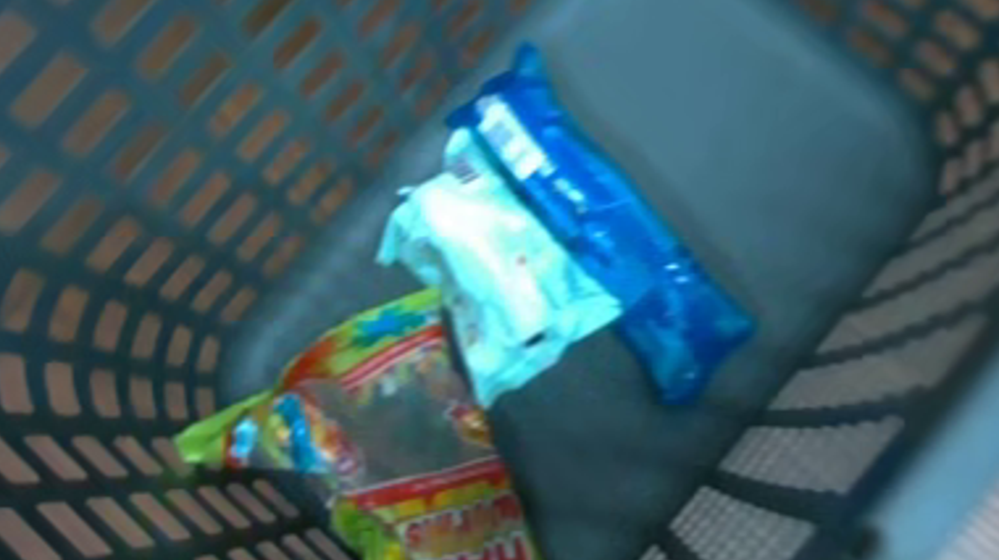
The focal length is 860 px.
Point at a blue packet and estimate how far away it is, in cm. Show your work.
Pixel: (682, 324)
Edges: (486, 83), (714, 369)
Apparent size = sqrt((714 - 486)^2 + (369 - 83)^2) = 366 px
True size ≈ 18.1 cm
Distance from the camera = focal length * true size / apparent size = 860 * 18.1 / 366 = 42.5 cm
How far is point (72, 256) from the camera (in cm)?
31.6
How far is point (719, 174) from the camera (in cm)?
45.2
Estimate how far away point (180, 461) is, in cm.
36.3
